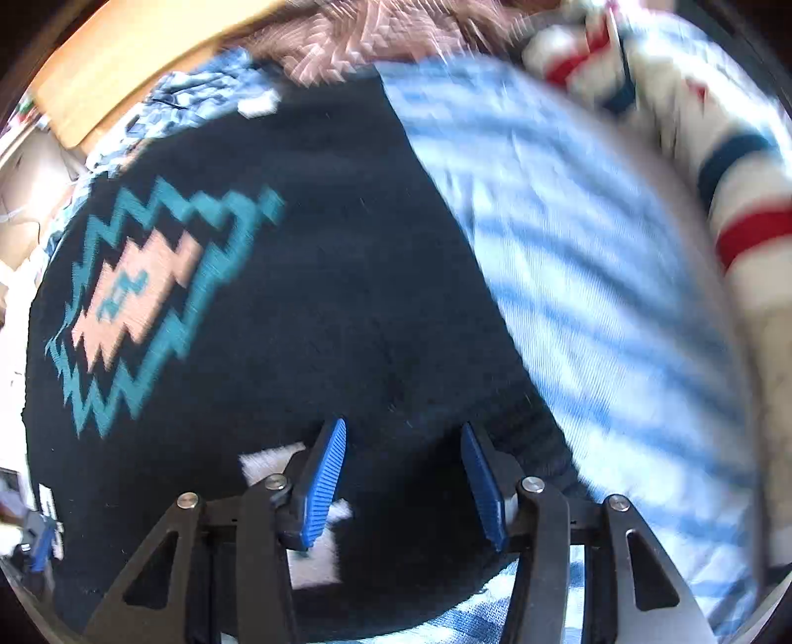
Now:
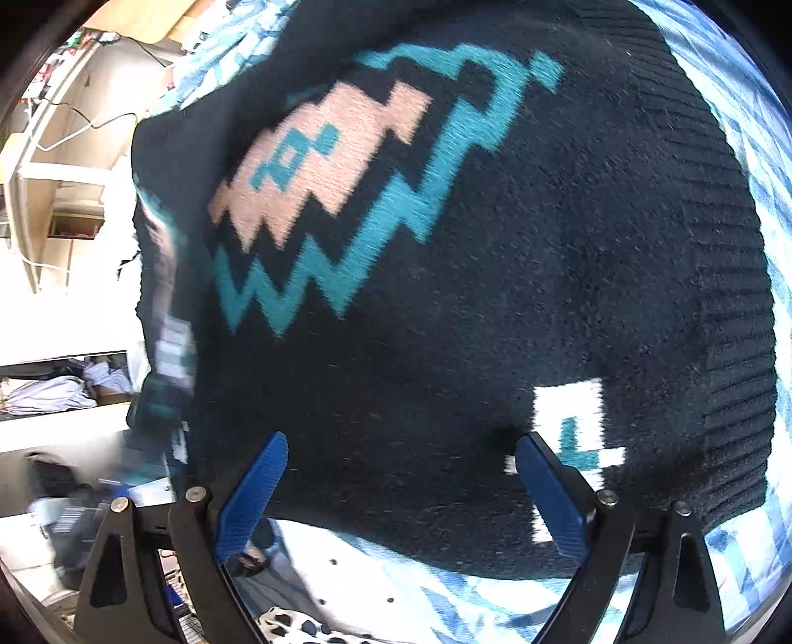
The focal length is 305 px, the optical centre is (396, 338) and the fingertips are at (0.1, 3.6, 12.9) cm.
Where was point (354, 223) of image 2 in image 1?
[145, 348]
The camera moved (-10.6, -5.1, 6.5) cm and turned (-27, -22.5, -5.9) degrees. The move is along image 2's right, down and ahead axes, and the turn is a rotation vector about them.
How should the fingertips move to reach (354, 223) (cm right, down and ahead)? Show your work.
Match in image 1: (145, 348)
Lens distortion: too large to triangulate
Depth by eye ≈ 14.4 cm
Right of the camera ≈ -2.1 cm
Down from the camera ≈ -5.7 cm
Offset = (right, down, depth) − fingertips = (-2.1, -5.7, 14.4) − (0.1, 3.6, 12.9) = (-2.2, -9.3, 1.5) cm
Between the fingers? no
